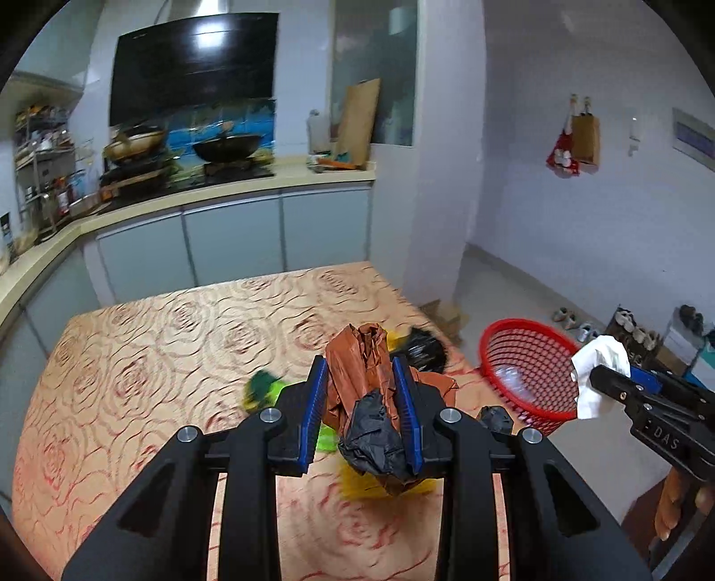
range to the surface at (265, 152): 126.4 cm
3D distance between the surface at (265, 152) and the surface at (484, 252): 192.7 cm
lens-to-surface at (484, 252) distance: 224.7 cm
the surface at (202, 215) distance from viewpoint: 80.8 cm
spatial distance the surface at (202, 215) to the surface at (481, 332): 145.6 cm
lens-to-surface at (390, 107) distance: 85.4 cm
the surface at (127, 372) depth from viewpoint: 25.7 cm
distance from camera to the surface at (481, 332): 143.3 cm
